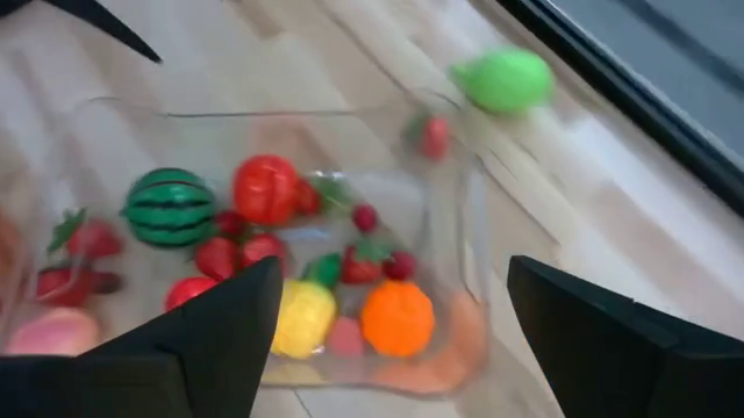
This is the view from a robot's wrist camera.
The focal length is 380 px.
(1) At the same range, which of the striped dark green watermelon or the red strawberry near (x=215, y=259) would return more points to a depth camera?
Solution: The striped dark green watermelon.
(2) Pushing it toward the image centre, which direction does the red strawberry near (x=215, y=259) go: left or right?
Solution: Right.
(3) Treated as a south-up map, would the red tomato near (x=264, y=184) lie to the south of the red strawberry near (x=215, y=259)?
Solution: Yes.
